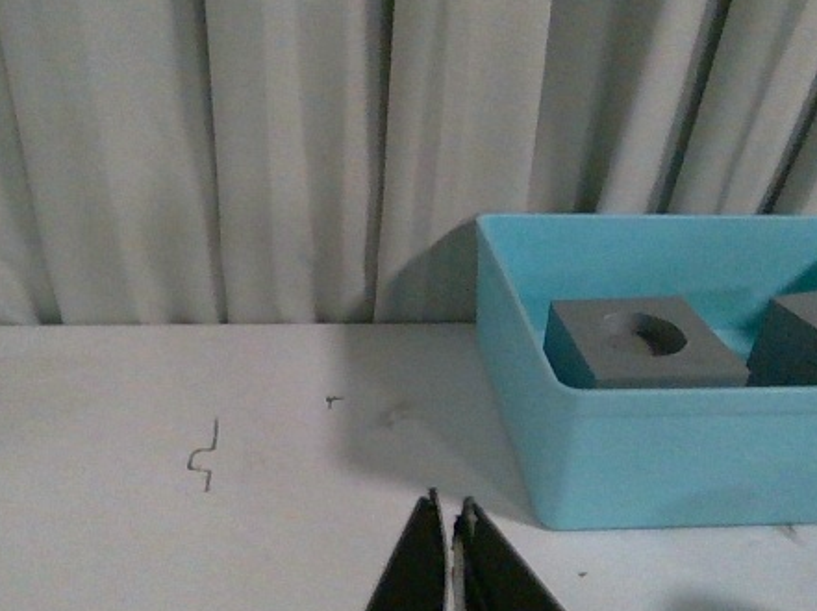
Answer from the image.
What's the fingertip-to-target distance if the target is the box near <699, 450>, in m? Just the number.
0.331
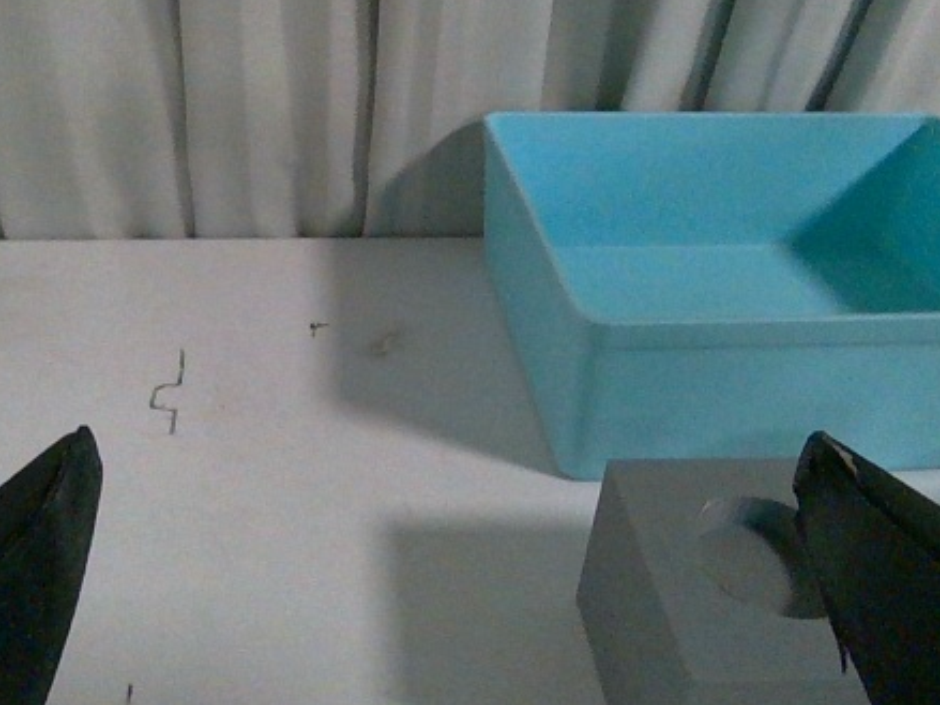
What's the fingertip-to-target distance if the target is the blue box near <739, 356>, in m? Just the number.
0.312
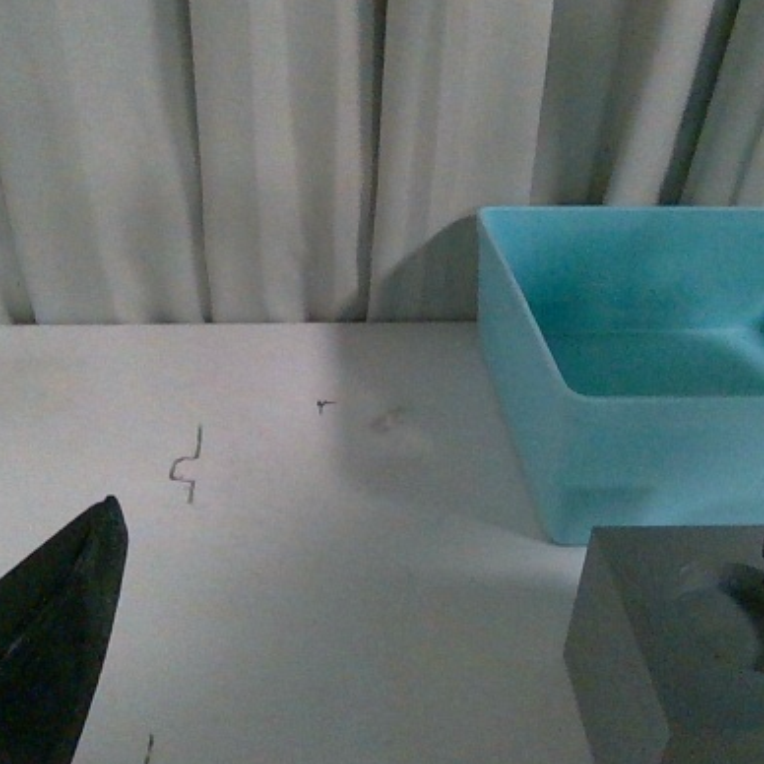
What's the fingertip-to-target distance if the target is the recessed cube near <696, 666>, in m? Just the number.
0.209
